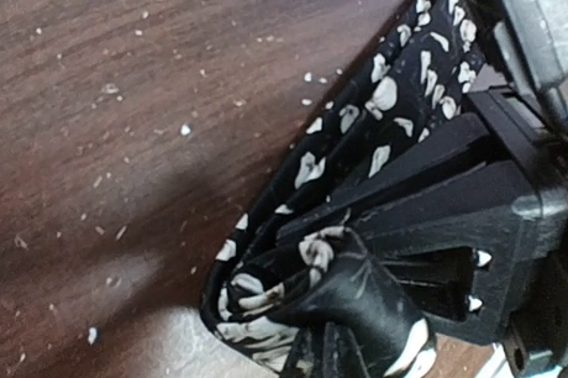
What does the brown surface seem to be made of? It seems to be made of wood or a wood-look laminate.
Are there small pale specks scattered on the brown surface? Yes, there are.
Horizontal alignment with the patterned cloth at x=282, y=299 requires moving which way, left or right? left
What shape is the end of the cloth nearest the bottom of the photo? Rounded, like a loose roll
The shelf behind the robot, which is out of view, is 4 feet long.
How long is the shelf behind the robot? 4 feet
